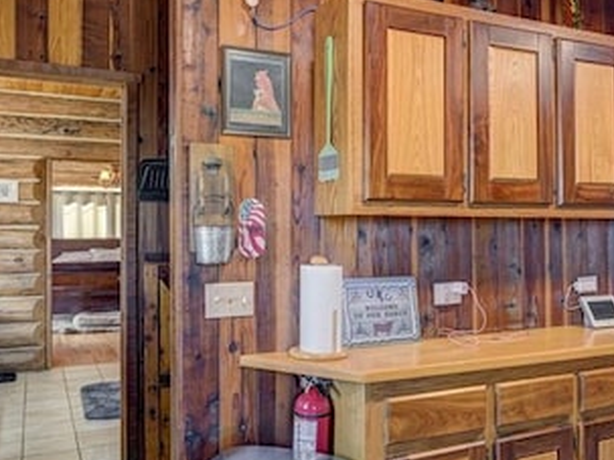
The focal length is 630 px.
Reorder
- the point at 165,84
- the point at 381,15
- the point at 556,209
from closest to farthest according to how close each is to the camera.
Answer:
the point at 381,15, the point at 556,209, the point at 165,84

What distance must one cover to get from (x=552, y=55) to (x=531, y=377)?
1.30 meters

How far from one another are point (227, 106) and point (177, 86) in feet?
0.62

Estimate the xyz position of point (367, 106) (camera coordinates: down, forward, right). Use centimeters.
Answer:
(-43, 216, 21)

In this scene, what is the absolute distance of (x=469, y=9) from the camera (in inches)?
93.5

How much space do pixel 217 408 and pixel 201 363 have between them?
0.57 feet

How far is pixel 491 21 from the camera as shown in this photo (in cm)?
241

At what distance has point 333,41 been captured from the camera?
2.24m

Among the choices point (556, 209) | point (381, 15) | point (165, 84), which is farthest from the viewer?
point (165, 84)

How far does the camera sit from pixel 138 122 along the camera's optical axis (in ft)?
10.6

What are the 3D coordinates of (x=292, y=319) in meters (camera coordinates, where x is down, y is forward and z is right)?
(0.33, 2.37, -0.05)

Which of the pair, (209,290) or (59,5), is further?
(59,5)

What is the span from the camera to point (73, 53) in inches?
119

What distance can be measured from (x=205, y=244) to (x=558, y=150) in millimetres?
1495

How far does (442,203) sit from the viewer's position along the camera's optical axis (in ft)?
7.63

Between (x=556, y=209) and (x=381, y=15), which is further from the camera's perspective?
(x=556, y=209)

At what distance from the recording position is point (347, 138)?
2173 millimetres

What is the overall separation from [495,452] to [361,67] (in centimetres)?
144

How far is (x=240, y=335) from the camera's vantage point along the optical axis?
2.29 m

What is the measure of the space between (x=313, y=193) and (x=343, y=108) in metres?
0.37

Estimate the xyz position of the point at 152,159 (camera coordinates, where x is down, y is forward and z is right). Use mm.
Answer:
(-367, 3224, -788)

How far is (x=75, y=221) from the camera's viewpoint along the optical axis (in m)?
9.30
